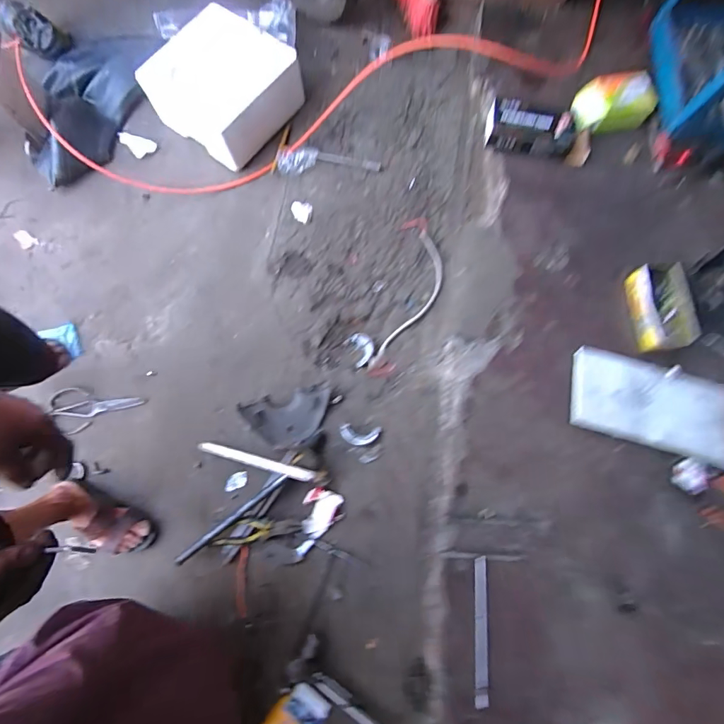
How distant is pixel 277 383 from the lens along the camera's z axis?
989 mm

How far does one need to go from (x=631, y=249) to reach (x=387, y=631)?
104.8 centimetres

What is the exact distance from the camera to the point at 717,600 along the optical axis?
85.6 cm

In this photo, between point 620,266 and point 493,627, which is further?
point 620,266

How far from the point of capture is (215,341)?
1.038 m

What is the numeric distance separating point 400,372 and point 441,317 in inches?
6.69

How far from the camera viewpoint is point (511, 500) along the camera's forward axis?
2.870 feet

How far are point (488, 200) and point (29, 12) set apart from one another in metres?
1.420

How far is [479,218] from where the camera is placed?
1.072 meters

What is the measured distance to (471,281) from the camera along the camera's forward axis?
103.9 centimetres

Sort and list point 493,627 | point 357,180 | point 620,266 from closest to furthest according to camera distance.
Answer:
point 493,627 → point 620,266 → point 357,180

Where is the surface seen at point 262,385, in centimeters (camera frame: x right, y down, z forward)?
(-23.9, 5.7, 100.0)

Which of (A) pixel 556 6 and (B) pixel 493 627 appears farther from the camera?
(A) pixel 556 6

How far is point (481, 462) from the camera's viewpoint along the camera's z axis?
0.898 m

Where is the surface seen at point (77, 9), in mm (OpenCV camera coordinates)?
(-913, -1130, 1335)

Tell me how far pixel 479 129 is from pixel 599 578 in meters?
1.110

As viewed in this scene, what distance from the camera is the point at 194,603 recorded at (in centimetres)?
86.7

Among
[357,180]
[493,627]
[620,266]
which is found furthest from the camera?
[357,180]

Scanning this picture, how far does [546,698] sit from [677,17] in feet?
5.698

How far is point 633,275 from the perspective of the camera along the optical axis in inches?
39.55

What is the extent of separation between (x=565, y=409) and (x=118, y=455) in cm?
101.9

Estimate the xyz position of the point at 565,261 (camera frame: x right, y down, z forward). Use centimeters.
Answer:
(50.3, -24.8, 103.0)

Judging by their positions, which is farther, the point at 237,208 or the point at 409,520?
the point at 237,208
